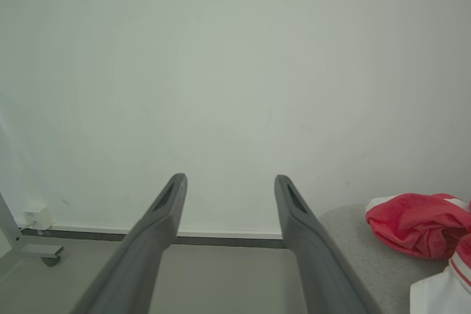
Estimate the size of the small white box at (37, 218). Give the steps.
True size ≈ 9.6 cm
Edges: (26, 222), (50, 214)
Size in the image = √((50 - 26)² + (222 - 214)²) = 25 px
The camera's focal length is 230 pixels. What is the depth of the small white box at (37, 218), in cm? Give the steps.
Depth = focal length · true size / size in the image = 230 · 9.6 / 25 = 88.3 cm
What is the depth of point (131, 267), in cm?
6.3
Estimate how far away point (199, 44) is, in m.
0.58
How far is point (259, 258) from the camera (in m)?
0.78
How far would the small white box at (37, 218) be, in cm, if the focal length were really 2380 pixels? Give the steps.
Depth = focal length · true size / size in the image = 2380 · 9.6 / 25 = 913.9 cm
